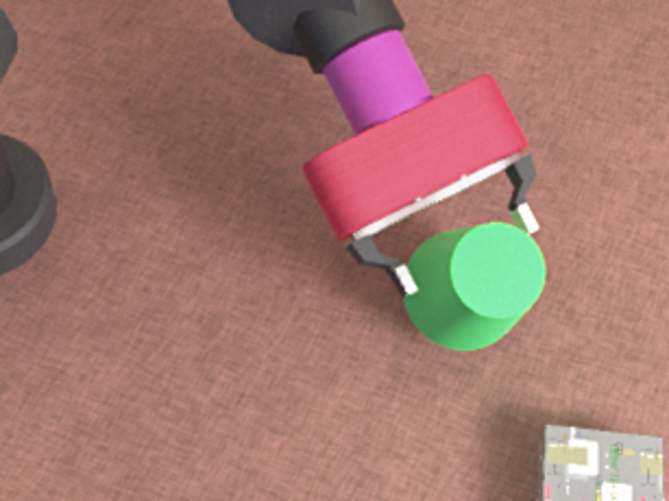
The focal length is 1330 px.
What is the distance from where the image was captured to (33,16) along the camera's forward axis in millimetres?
1128

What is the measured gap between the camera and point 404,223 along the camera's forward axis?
1.006 meters

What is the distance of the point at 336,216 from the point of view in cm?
86.2

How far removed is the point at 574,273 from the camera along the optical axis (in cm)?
98.0

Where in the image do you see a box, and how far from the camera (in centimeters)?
[600, 499], 84.3 centimeters

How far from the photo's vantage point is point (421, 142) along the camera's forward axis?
86.5 cm

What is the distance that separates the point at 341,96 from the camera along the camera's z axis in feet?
2.893

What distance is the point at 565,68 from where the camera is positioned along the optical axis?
1.094m

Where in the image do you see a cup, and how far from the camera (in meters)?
(473, 284), 0.829 meters

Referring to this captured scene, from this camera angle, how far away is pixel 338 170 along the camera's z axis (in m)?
0.857
